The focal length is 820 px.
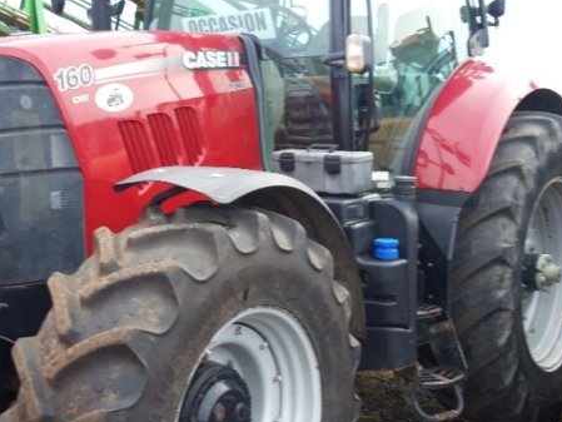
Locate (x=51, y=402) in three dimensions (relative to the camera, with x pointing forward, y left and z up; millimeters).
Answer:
(1954, 556, -466)

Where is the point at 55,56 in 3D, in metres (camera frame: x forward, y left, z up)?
(2.56, 0.71, 0.49)

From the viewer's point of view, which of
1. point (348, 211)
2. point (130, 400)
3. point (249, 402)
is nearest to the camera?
point (130, 400)

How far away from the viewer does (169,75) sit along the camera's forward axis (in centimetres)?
290

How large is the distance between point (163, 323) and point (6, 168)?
777 millimetres

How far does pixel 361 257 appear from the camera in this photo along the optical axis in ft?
10.3

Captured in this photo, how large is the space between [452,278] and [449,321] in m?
0.18

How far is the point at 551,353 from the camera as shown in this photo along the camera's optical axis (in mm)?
4083

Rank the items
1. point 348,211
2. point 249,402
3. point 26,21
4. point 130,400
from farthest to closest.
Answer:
point 26,21 > point 348,211 > point 249,402 > point 130,400

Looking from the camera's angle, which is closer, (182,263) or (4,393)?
(182,263)

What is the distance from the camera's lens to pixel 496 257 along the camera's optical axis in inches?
135

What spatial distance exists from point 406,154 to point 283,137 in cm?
59

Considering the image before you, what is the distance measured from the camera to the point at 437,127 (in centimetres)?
365

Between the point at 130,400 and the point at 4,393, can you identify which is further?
the point at 4,393

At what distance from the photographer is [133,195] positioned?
8.91 ft

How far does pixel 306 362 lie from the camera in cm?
264

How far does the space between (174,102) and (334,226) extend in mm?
711

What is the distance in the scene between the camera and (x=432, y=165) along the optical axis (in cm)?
355

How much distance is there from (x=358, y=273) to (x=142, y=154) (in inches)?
35.6

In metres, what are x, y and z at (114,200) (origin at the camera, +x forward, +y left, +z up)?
(2.66, 0.54, 0.03)

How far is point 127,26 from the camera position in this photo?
4.29 metres

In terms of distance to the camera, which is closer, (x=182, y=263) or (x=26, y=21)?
(x=182, y=263)

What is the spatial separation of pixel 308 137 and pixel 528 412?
5.00ft
